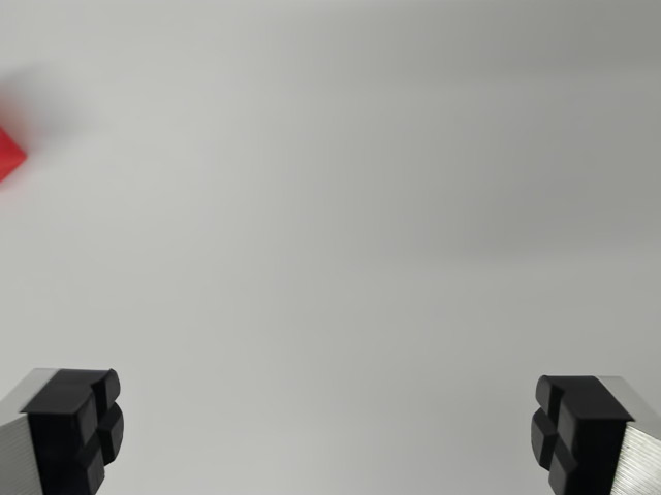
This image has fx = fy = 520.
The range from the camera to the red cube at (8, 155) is 37.2 centimeters.
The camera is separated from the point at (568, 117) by 38.1 centimeters.
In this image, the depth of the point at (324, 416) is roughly 46.6 centimeters.
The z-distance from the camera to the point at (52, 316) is 43.4 centimeters.
